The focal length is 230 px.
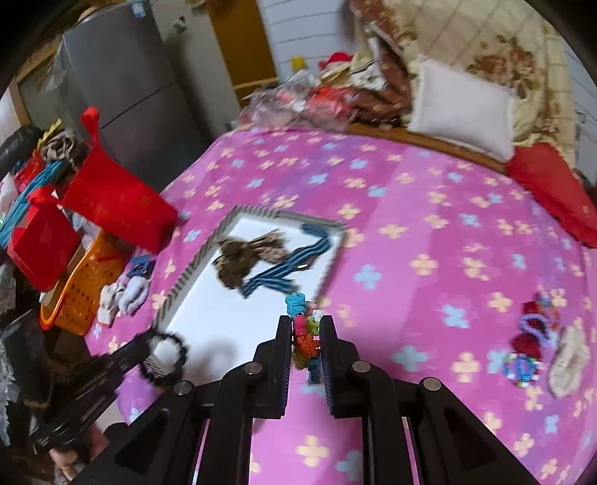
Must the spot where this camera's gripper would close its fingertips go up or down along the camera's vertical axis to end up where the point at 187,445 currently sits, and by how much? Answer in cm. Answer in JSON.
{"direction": "down", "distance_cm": 1.7}

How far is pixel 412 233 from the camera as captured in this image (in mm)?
356

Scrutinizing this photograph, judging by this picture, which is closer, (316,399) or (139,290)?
(316,399)

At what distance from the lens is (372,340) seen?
0.896 feet

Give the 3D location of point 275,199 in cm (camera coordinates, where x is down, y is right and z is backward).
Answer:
(-14.0, -5.1, -47.5)

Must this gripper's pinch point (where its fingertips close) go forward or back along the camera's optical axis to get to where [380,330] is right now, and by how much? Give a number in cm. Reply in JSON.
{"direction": "forward", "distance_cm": 14.9}

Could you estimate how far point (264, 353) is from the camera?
0.303 ft

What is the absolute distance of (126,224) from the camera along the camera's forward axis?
0.355 m

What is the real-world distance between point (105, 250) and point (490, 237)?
809mm

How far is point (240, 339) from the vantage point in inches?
12.06

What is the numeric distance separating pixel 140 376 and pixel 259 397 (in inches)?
14.53

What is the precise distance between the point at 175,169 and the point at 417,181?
1291mm

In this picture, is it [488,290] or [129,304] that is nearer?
[488,290]

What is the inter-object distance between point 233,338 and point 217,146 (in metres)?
0.642

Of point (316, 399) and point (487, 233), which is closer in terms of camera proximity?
point (316, 399)

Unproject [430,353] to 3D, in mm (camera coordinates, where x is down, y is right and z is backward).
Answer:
(113, 166, -244)

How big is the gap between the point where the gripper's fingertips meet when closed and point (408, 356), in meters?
0.197

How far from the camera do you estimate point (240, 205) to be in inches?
16.81

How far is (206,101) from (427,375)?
5.972ft

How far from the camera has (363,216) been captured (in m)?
0.398

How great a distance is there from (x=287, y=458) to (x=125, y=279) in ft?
1.650

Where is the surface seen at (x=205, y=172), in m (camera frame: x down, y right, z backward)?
(-0.275, -0.278, -0.600)

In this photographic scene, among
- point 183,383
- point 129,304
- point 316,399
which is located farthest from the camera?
point 129,304

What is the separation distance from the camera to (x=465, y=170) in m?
0.434

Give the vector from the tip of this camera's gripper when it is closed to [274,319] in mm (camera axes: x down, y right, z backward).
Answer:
(40, -37, -185)

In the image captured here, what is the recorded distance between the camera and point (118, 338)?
342mm

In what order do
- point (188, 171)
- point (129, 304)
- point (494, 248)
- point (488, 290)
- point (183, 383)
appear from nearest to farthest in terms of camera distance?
point (183, 383) < point (488, 290) < point (494, 248) < point (129, 304) < point (188, 171)
